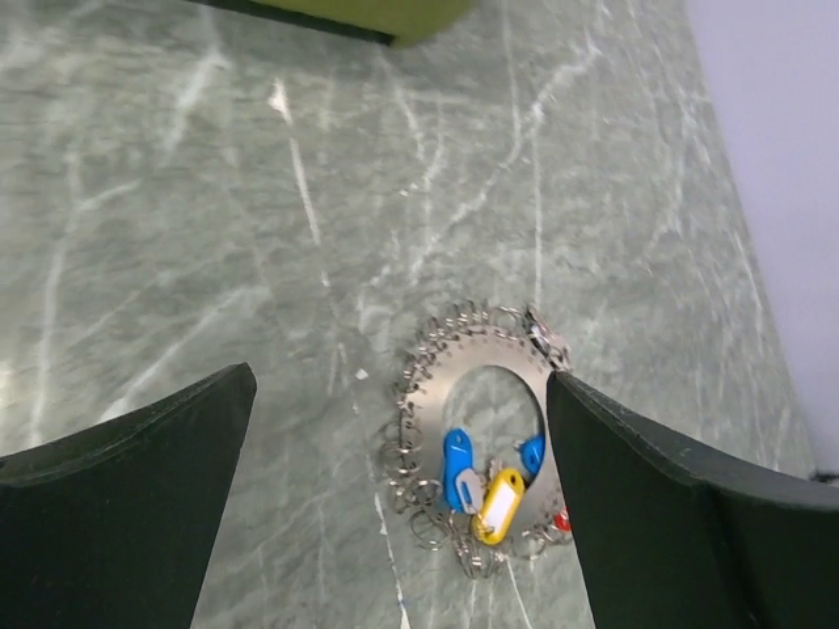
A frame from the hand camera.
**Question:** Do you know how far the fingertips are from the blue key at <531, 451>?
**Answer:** 22.4 centimetres.

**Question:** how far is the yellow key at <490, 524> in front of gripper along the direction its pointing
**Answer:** 1.8 centimetres forward.

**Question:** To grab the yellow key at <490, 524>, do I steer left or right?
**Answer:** It's right for the yellow key at <490, 524>.

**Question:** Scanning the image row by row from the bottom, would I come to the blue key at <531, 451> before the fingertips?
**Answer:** Yes.

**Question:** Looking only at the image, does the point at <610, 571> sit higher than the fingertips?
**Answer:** No.

